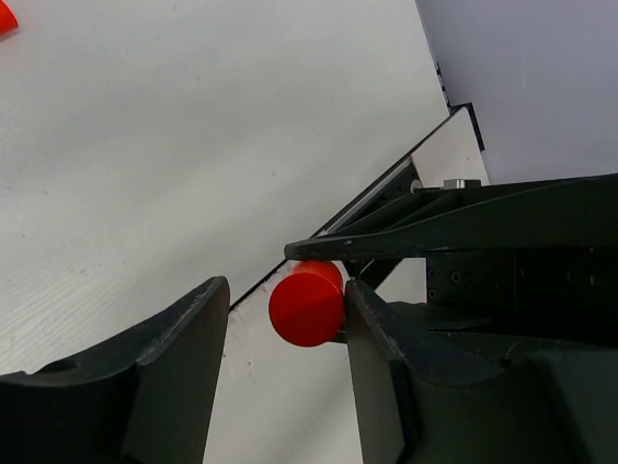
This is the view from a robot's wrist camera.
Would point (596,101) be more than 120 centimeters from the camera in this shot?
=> No.
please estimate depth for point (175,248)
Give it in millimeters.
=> Point (175,248) sits about 423 millimeters away.
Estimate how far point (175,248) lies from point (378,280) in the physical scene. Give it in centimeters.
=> approx 31.6 centimeters
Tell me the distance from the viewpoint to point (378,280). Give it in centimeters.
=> Its depth is about 62.8 centimeters.
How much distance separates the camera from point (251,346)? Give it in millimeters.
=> The camera is 485 millimeters from point (251,346).
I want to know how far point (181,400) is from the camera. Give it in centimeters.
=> I'd say 9.4 centimeters.
